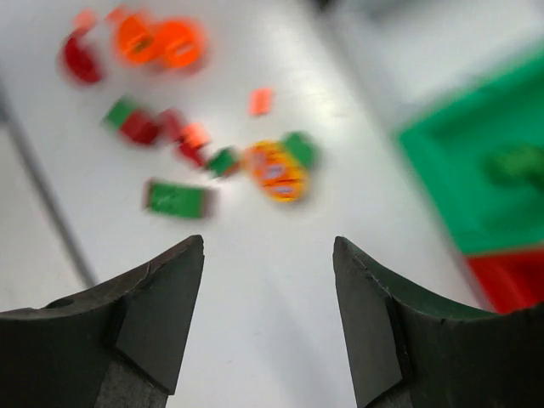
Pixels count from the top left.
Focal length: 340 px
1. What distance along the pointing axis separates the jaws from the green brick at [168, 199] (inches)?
Approx. 5.0 inches
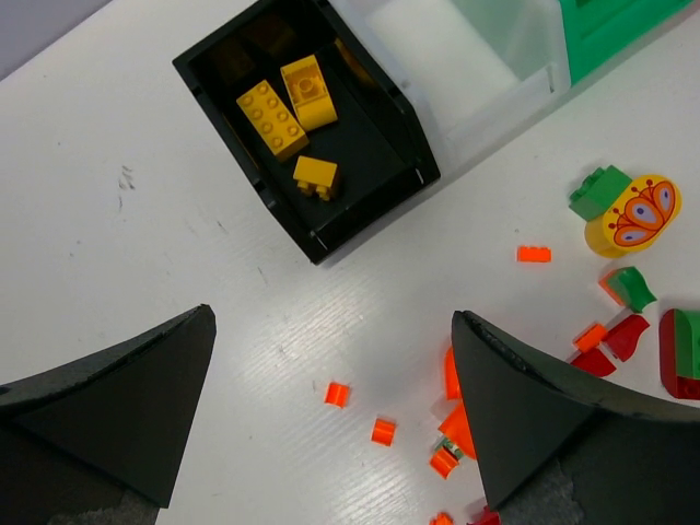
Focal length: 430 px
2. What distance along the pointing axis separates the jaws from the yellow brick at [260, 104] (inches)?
Approx. 10.0 inches
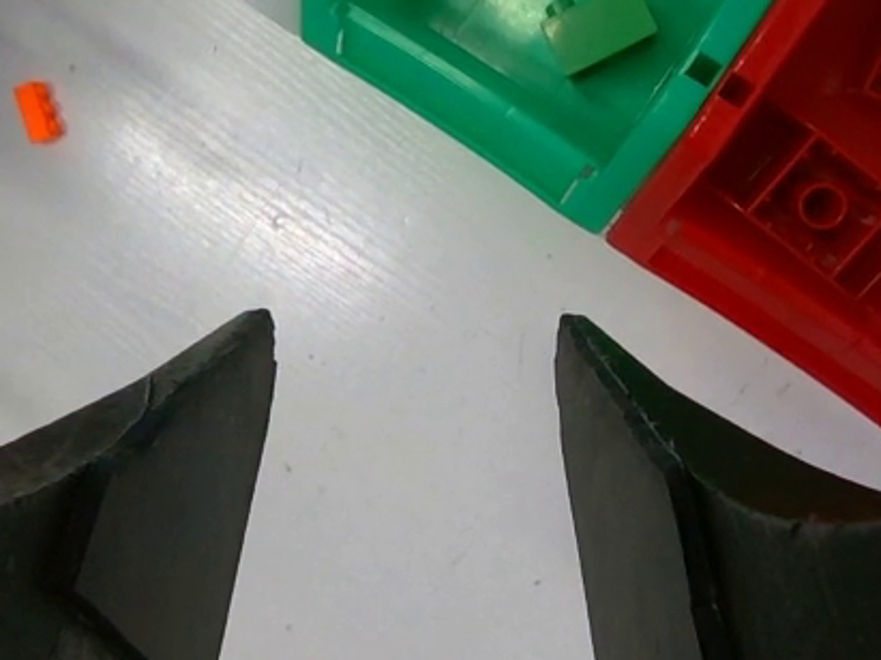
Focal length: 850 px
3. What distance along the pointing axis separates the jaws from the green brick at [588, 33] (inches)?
Approx. 5.2 inches
